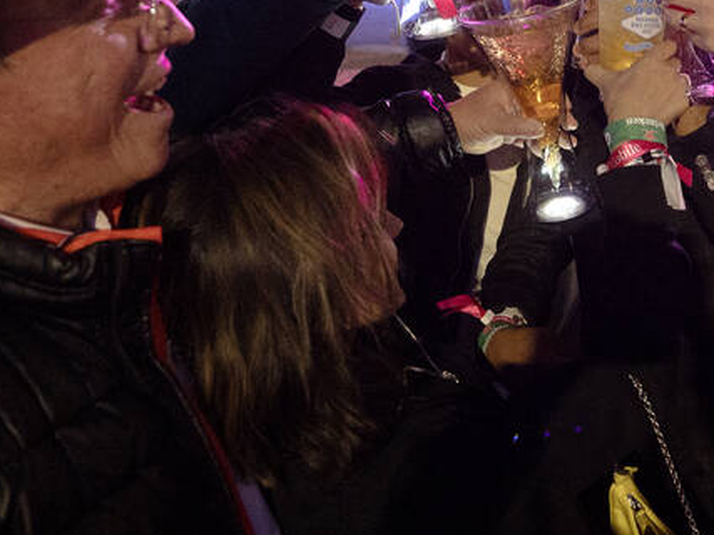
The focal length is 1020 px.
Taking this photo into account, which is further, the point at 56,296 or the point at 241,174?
the point at 241,174

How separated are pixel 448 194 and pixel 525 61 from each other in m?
0.69

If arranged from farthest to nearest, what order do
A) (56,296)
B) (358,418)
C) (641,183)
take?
(641,183), (358,418), (56,296)

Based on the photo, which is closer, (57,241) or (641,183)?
(57,241)

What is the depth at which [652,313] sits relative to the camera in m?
2.18

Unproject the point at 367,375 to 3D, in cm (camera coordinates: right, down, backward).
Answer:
(3, 18, -183)

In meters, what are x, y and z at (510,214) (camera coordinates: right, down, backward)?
(0.38, -0.13, -2.54)

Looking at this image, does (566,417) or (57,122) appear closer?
(57,122)

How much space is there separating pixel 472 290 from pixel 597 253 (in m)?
0.44

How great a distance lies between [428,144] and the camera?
2229 millimetres

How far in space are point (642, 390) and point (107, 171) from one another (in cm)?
116

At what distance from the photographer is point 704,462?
231 centimetres

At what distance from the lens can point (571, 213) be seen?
93.8 inches

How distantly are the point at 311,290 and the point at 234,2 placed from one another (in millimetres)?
886

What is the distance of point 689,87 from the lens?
2.01 m

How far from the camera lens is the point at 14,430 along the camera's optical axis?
4.26 ft

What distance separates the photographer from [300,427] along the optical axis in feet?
5.77

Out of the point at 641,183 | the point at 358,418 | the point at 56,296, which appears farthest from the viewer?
the point at 641,183

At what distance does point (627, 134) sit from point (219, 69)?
0.91m

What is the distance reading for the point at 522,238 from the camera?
2432 mm

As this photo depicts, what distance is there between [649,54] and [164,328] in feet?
3.38

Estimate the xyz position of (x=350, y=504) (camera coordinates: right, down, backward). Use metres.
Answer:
(0.00, 0.39, -1.78)

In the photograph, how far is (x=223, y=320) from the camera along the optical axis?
70.0 inches
